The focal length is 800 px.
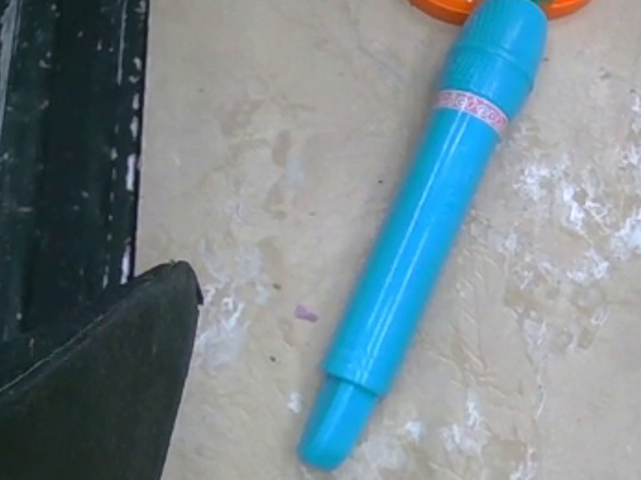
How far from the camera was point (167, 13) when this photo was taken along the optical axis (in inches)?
16.49

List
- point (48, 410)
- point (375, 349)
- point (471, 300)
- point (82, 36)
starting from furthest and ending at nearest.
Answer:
point (82, 36) → point (471, 300) → point (375, 349) → point (48, 410)

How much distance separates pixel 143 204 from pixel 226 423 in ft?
0.357

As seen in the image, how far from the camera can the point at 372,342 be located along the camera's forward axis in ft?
1.116

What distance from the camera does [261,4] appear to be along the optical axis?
1.378 feet

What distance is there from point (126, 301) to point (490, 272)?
279 millimetres

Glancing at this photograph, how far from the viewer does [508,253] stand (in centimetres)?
38.1

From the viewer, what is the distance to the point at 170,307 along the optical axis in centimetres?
13.8

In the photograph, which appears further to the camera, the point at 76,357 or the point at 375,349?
the point at 375,349

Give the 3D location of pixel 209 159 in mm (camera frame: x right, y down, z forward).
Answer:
(-52, -39, 396)

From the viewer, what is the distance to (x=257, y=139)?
399mm

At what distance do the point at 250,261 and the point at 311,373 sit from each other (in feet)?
0.194

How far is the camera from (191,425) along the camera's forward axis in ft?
1.188

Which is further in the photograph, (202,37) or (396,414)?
(202,37)

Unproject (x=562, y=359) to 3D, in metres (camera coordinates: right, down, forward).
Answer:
(0.113, 0.056, 0.366)

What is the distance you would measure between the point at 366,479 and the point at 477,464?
1.93 inches

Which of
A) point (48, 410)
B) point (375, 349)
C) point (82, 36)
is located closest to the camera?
point (48, 410)

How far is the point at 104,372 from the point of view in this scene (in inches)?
4.40

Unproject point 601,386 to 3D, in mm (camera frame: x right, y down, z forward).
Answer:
(130, 68, 362)

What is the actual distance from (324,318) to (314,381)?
0.028 m

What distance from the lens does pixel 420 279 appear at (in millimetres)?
348

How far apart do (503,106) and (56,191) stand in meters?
0.210

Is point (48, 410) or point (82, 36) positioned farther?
point (82, 36)
